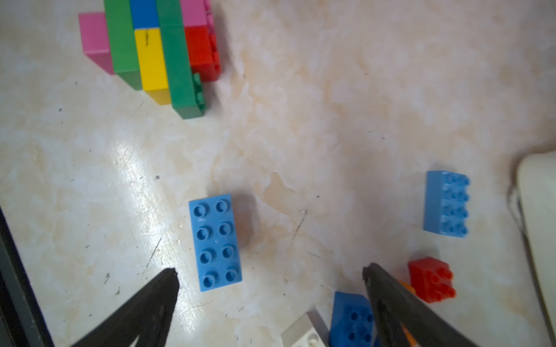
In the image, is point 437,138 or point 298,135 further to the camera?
point 437,138

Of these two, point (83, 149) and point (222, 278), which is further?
point (83, 149)

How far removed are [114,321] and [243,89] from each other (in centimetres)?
18.5

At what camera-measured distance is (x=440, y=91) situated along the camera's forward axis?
0.244 metres

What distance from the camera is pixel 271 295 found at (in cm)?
18.9

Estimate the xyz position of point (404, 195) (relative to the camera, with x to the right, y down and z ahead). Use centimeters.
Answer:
(15.2, 2.9, 22.3)

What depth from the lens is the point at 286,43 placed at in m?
0.213

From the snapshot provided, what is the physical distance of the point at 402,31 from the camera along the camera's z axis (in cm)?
24.0

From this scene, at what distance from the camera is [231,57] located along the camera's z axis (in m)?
0.201

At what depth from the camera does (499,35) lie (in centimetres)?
26.9

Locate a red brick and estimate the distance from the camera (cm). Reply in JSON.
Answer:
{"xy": [431, 279], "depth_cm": 19.6}

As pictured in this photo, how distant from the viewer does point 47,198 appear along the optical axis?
0.541ft

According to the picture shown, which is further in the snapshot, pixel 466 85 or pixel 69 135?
pixel 466 85

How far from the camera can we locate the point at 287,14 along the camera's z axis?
0.215 meters

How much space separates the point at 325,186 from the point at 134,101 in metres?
0.202

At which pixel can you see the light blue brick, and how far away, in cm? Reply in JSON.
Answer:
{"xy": [215, 243], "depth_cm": 14.8}

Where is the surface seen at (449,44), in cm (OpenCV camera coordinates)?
(23.1, -15.0, 25.2)

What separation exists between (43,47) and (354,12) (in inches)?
12.45

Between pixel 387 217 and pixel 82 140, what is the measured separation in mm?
309
